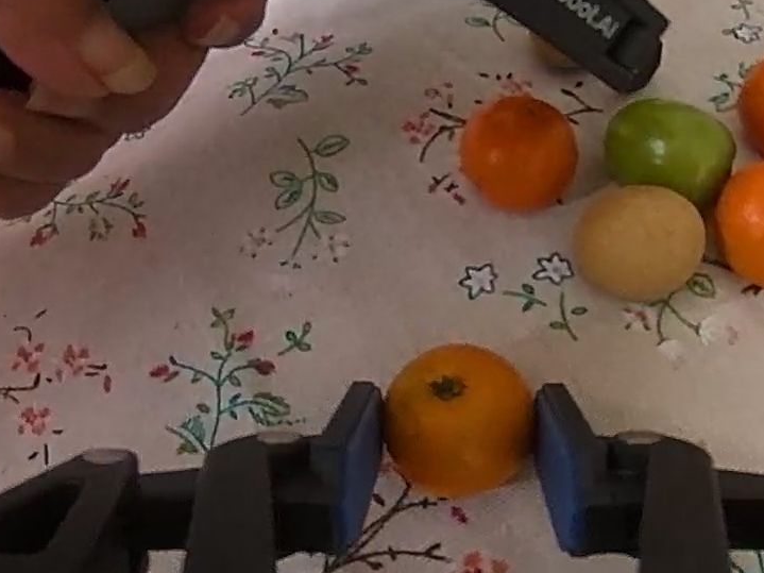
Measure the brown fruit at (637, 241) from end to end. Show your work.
Physical size ~ 2.9 cm
Endpoints: (584, 209), (692, 275)
Size in pixels = sqrt((692 - 584)**2 + (275 - 209)**2) = 127 px
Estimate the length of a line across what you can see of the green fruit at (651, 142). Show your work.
Physical size ~ 3.3 cm
Endpoints: (606, 130), (731, 166)
Size in pixels = sqrt((731 - 606)**2 + (166 - 130)**2) = 130 px
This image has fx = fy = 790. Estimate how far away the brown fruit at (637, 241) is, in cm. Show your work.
Depth = focal length * physical size / size in pixels = 790 * 2.9 / 127 = 18.0 cm
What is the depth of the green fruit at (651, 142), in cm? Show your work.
Depth = focal length * physical size / size in pixels = 790 * 3.3 / 130 = 20.1 cm
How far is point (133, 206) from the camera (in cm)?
22.4
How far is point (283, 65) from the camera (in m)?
0.256
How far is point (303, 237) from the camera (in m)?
0.210
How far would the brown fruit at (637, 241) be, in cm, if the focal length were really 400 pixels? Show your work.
Depth = focal length * physical size / size in pixels = 400 * 2.9 / 127 = 9.1 cm
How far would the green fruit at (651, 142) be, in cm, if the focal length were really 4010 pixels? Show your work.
Depth = focal length * physical size / size in pixels = 4010 * 3.3 / 130 = 101.8 cm
